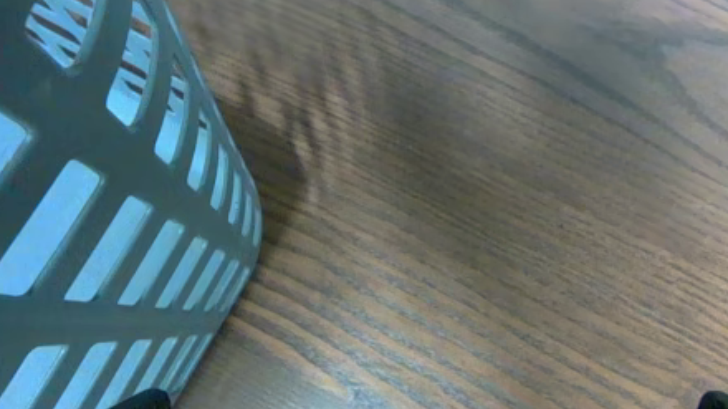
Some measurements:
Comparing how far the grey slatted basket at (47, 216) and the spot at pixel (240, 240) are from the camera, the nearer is the grey slatted basket at (47, 216).
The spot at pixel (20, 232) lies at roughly 3.7 inches from the camera.
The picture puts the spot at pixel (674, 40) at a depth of 12.0 inches.
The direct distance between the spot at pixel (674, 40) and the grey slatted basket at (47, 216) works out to 13.0 inches.
